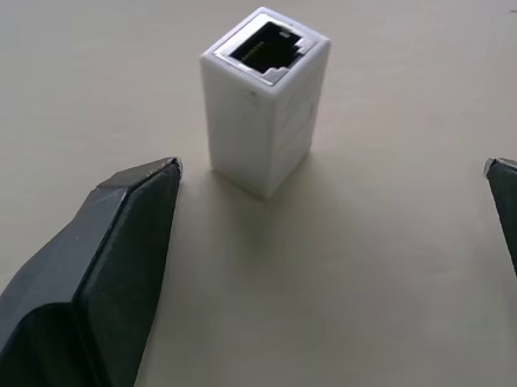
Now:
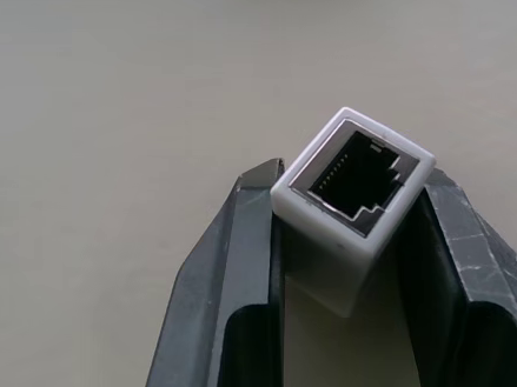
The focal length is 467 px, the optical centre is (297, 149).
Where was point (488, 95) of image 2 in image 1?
[412, 42]
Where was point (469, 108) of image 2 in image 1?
[396, 49]
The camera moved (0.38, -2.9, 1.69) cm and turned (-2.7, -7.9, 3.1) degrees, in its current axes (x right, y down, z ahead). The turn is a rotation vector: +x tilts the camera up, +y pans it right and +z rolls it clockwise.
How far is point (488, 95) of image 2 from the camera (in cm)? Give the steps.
Same point in image 1: (412, 42)
Lens distortion: small
Without the rotation = (412, 42) rotated by (2.7, 7.9, -3.1) degrees = (478, 5)
Shift in y = 5 - 95 = -90 px
Pixels from centre = 5 - 149 = -144 px
Depth = (focal length × move down - pixels from centre × move ahead) / shift = (467 × (-2.9) - (-144) × 1.69) / (-90) = (-1354.3 - (-243.36)) / (-90) = -1110.94 / (-90) = 12.3 cm
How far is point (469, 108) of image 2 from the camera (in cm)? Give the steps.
Same point in image 1: (396, 49)
Lens distortion: small
Without the rotation = (396, 49) rotated by (2.7, 7.9, -3.1) degrees = (461, 14)
Shift in y = 14 - 108 = -94 px
Pixels from centre = 14 - 149 = -135 px
Depth = (focal length × move down - pixels from centre × move ahead) / shift = (467 × (-2.9) - (-135) × 1.69) / (-94) = (-1354.3 - (-228.15)) / (-94) = -1126.15 / (-94) = 12.0 cm
